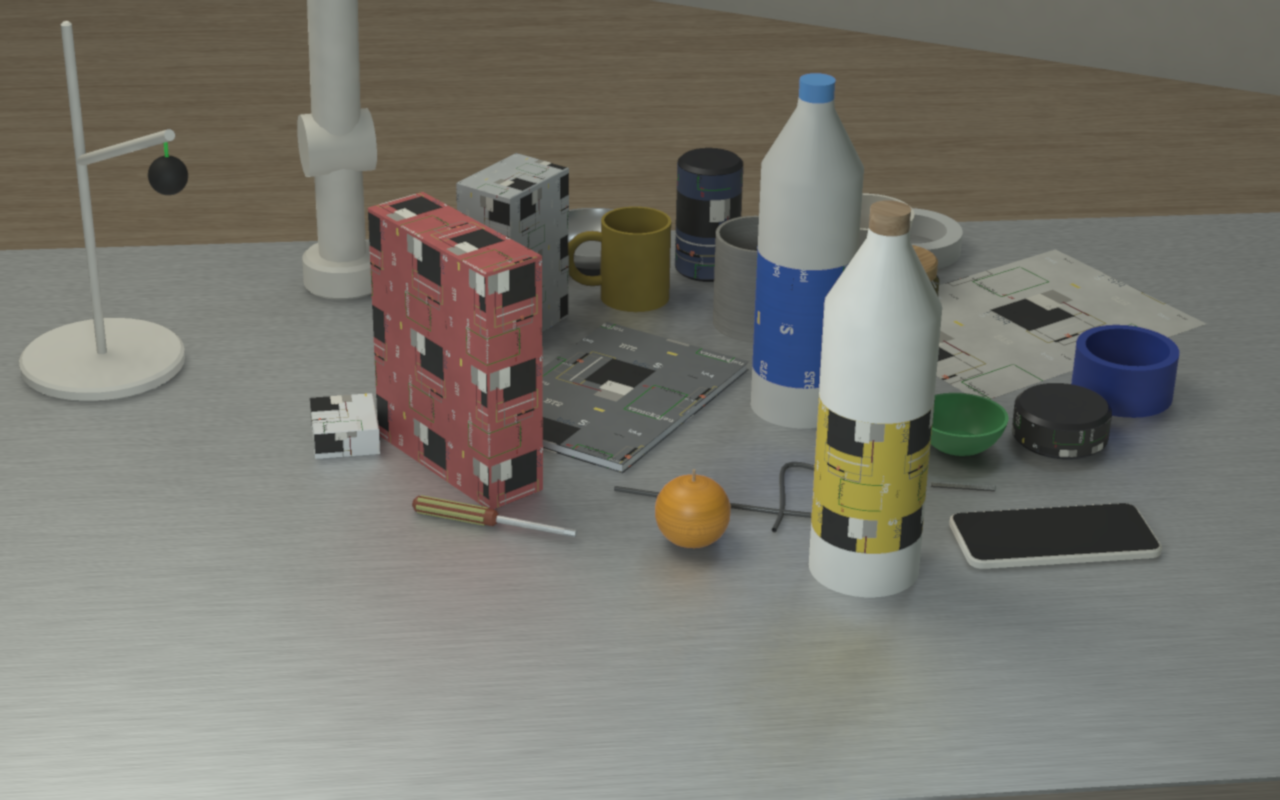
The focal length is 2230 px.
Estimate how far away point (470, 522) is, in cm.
183.0
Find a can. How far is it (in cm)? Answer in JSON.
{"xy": [1061, 421], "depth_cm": 193.1}
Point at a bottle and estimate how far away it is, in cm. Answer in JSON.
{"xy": [802, 251], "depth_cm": 190.5}
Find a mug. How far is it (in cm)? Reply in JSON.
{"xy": [630, 259], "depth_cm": 216.2}
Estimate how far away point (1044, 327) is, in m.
2.17
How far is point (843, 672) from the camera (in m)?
1.66
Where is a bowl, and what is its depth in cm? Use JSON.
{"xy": [966, 423], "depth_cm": 198.0}
